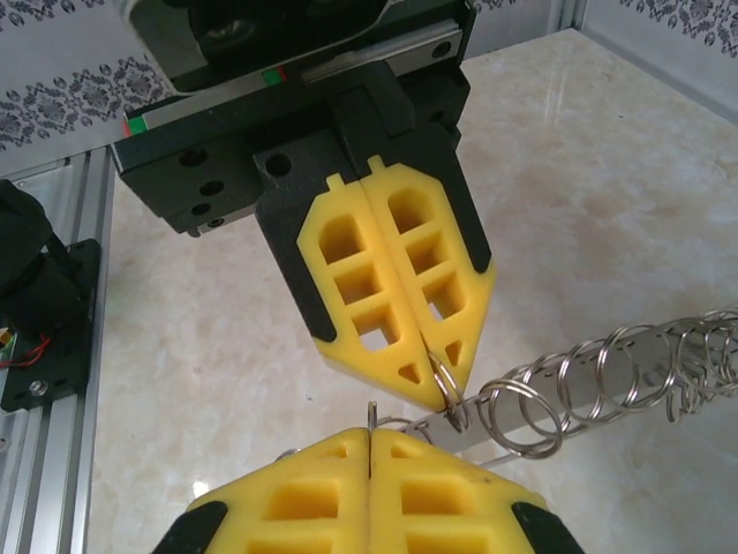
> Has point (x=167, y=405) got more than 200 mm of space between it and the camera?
Yes
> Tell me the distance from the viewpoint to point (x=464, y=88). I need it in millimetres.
143 mm
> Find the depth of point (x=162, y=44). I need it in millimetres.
97 mm
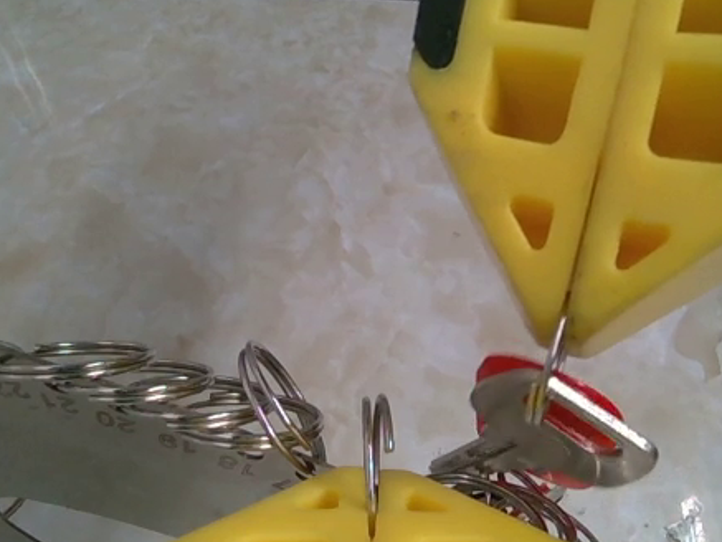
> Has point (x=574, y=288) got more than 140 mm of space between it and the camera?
No
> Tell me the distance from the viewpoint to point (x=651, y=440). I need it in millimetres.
321 mm
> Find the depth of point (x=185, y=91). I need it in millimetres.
511 mm
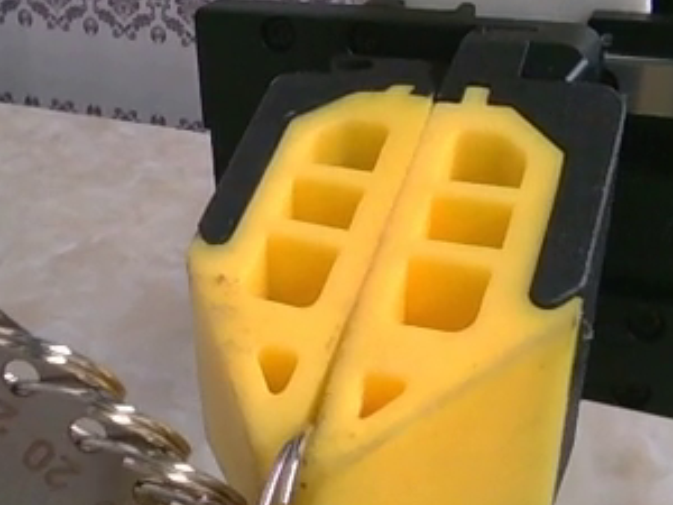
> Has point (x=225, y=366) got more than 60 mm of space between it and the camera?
Yes
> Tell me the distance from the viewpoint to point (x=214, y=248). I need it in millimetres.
115 mm
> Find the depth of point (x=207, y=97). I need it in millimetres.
164 mm
